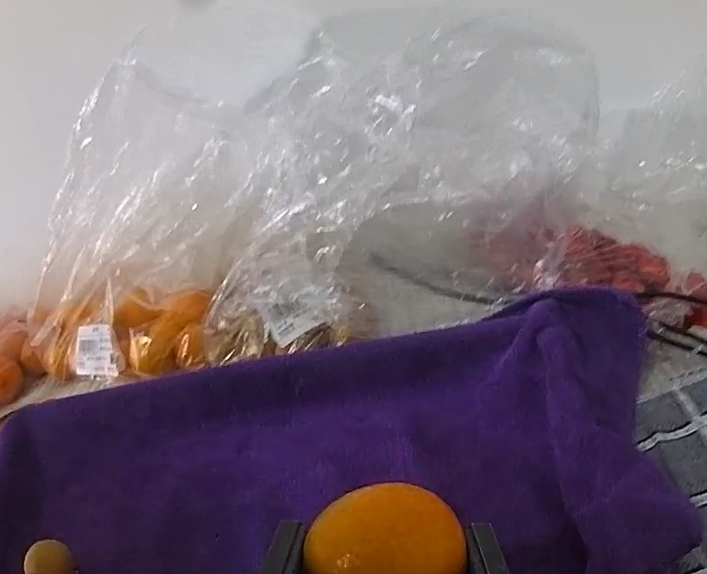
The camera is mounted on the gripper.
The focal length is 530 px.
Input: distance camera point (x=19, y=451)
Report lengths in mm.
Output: 268 mm
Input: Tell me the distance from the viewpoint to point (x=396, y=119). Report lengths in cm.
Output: 19.8 cm
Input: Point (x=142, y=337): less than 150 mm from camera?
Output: no
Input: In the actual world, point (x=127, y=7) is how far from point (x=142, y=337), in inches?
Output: 10.2 in
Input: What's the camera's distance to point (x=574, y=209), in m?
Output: 0.337 m
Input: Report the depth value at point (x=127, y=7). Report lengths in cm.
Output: 34.9 cm
